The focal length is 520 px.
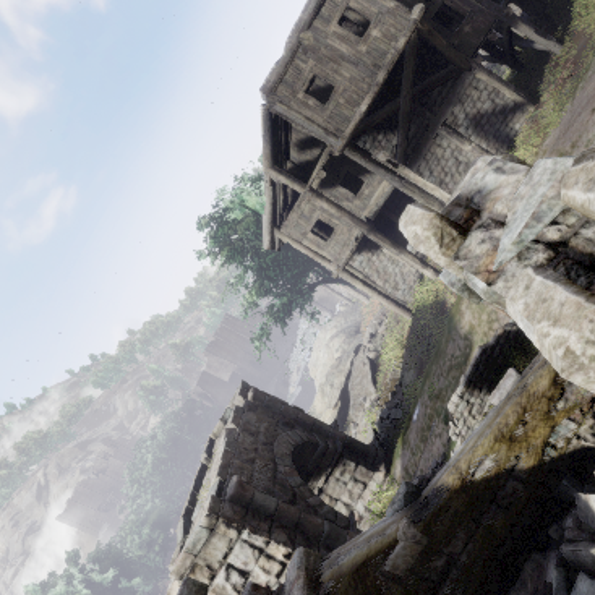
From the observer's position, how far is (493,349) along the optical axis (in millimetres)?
12131

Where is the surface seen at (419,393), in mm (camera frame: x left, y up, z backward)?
(-4214, -3142, -17681)

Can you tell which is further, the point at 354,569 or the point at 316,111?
the point at 316,111

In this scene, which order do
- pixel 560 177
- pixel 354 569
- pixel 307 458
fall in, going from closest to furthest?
pixel 560 177
pixel 354 569
pixel 307 458

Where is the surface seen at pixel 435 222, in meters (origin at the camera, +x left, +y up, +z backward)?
(-0.69, 0.37, -2.46)

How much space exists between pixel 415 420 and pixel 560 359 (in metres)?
16.2

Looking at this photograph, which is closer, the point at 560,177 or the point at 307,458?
the point at 560,177

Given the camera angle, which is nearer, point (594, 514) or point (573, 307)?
point (573, 307)

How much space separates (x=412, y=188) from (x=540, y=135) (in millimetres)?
4953

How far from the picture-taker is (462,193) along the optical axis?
109 inches

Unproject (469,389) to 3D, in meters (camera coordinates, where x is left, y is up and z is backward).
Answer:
(-4.22, -2.18, -12.47)

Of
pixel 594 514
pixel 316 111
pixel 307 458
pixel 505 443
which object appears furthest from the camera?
pixel 307 458

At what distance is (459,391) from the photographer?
493 inches

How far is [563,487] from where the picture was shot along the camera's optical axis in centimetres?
632

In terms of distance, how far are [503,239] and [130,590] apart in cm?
5557

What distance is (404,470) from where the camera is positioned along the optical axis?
54.4ft

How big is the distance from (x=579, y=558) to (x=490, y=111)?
52.7ft

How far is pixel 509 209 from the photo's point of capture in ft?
7.71

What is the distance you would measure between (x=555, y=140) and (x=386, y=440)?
499 inches

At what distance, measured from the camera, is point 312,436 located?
17.9 m

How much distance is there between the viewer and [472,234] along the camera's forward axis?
248 cm

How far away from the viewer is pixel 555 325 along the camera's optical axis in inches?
59.9

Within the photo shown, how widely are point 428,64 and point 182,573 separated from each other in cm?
1671
